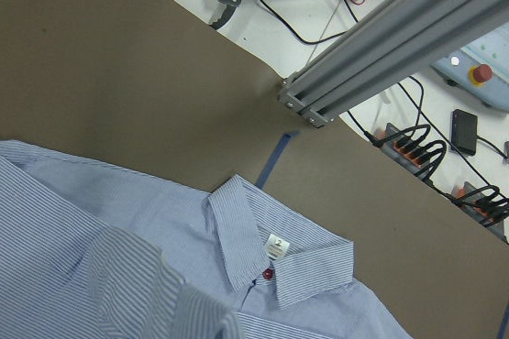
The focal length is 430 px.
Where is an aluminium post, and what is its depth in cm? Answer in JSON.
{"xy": [380, 49], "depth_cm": 37.1}
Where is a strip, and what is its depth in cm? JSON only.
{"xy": [274, 159], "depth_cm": 49.4}
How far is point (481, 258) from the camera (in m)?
0.580
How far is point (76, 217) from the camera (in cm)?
41.2
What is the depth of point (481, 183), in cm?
73.6
